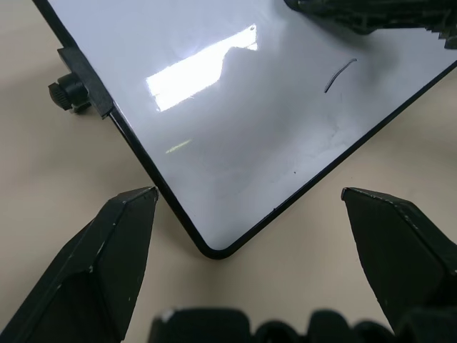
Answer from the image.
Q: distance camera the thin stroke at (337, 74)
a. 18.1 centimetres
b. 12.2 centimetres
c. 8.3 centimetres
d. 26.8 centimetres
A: a.
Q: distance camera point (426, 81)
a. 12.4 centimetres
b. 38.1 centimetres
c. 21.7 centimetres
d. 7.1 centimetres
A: c.
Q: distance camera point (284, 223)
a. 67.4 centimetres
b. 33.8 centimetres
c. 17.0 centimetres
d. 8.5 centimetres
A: c.
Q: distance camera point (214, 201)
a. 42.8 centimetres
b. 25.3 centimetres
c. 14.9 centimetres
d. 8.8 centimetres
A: c.
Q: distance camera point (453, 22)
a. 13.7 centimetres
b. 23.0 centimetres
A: a.
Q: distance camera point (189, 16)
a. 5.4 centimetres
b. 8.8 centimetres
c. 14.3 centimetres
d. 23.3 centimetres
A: c.
